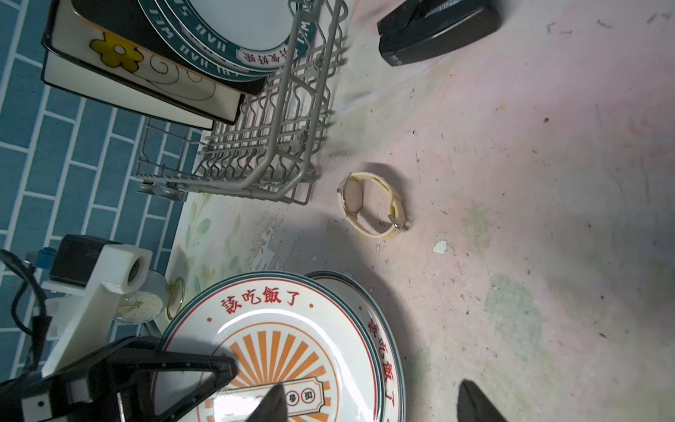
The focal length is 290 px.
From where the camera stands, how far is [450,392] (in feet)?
0.629

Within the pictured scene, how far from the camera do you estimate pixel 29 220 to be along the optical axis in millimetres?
531

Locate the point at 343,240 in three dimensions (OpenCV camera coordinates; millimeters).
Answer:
(8, 28, 292)

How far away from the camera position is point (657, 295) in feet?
0.431

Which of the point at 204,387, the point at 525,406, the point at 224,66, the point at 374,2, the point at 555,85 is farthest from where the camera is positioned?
the point at 224,66

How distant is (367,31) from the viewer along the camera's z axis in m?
0.329

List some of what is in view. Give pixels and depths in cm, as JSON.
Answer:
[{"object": "sunburst plate", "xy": [270, 319], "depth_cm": 24.9}]

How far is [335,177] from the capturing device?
0.319 m

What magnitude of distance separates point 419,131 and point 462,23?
3.08 inches

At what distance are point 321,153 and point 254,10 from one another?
0.622 feet

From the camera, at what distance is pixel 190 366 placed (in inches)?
9.19

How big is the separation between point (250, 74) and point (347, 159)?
0.574 feet

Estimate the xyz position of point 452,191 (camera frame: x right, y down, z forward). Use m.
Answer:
(0.091, -0.014, 0.222)

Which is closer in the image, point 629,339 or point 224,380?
point 629,339

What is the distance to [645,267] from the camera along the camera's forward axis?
0.449ft

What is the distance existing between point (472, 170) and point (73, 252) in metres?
0.294

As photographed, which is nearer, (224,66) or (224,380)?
(224,380)

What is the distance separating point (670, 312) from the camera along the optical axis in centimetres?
12.7
